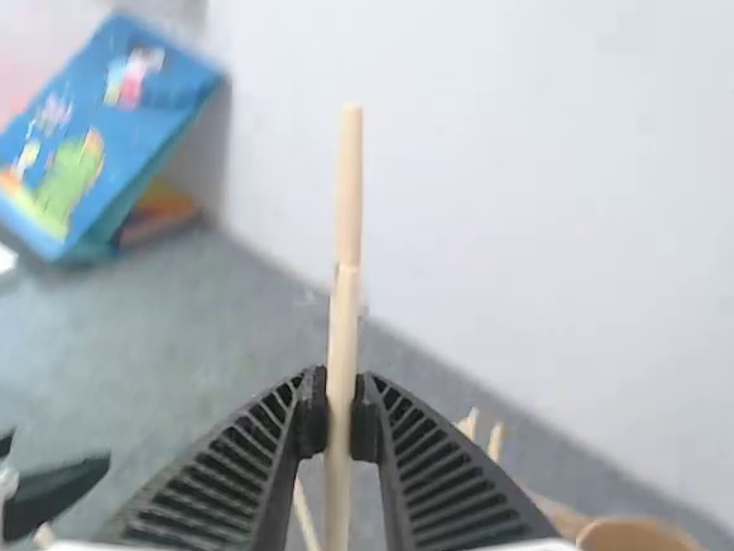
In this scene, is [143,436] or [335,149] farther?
[335,149]

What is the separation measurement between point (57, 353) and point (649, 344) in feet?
1.733

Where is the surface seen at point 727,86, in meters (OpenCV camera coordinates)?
(0.252, -0.132, 0.391)

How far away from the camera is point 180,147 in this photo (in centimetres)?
74.7

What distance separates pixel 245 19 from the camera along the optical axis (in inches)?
24.07

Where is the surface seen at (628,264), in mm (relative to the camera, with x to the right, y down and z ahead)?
(221, -9, 475)

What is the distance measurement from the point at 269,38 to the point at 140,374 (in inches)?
14.25

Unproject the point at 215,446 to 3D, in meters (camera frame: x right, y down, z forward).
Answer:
(-0.026, 0.030, 0.099)

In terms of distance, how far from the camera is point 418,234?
0.584 metres

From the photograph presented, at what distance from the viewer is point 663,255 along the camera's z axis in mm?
457

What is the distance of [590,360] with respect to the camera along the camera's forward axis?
526mm

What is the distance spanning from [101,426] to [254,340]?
0.529ft

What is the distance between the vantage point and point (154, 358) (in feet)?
1.789

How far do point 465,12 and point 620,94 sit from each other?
145mm

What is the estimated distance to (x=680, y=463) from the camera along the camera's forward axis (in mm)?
512

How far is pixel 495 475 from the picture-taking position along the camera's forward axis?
0.091 meters

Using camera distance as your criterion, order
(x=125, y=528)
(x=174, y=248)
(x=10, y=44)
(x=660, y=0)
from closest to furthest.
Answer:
(x=125, y=528), (x=660, y=0), (x=174, y=248), (x=10, y=44)

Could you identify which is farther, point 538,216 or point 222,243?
point 222,243

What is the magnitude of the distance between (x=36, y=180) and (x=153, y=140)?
137mm

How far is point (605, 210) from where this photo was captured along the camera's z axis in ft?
1.540

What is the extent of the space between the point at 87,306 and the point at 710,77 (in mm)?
581

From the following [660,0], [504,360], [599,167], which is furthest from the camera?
[504,360]

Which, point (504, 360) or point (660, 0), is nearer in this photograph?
point (660, 0)
